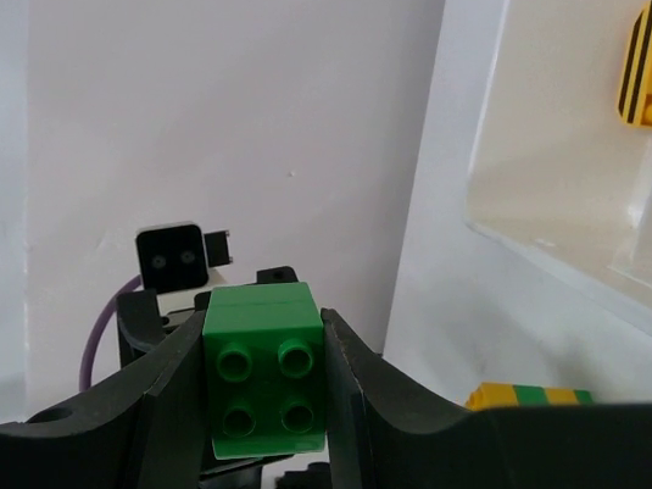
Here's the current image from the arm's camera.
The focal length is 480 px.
The sideways direction that takes the gripper away from the yellow lego at (646, 81) is left.
Considering only the image's vertical axis, the way the green lego at (262, 334) lies from the yellow lego at (646, 81) is down.
Against the green brick at (524, 395), in depth from the camera, the green lego at (262, 334) is closer.
the on-screen vertical direction for getting the yellow lego at (646, 81) to the green brick at (524, 395) is down
Horizontally, the green brick at (524, 395) falls on this side of the gripper in the photo: right
Since the green lego at (262, 334) won't move, the yellow lego at (646, 81) must go to the left in the image to meet it.
the yellow lego at (646, 81) is the destination; in depth from the camera, the green lego at (262, 334) goes farther
